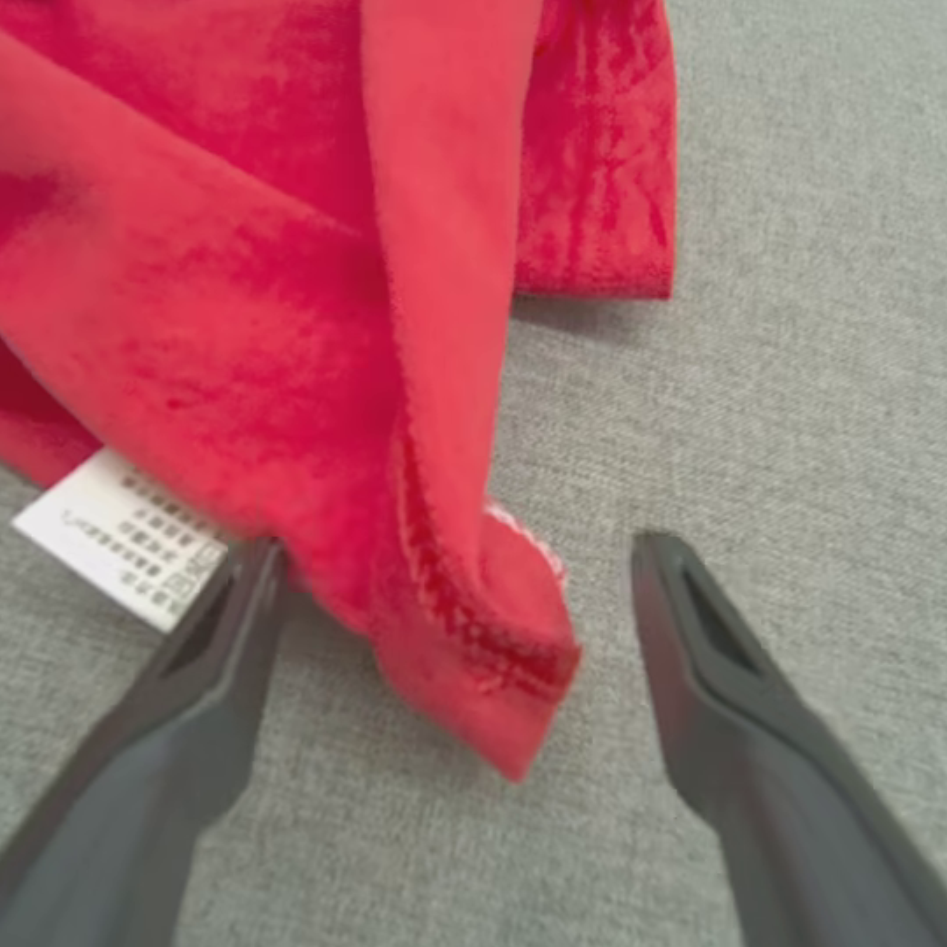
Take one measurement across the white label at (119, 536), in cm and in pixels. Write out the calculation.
Real size ~ 1.5 cm
Opposite edges: (87, 581), (157, 485)
Size in pixels = sqrt((157 - 87)**2 + (581 - 485)**2) = 119 px
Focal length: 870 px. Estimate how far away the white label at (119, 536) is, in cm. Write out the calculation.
Depth = focal length * real size / size in pixels = 870 * 1.5 / 119 = 11.0 cm
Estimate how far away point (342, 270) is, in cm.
11.4
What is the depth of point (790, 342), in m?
0.169
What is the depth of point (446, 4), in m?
0.120
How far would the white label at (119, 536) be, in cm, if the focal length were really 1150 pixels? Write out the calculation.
Depth = focal length * real size / size in pixels = 1150 * 1.5 / 119 = 14.5 cm
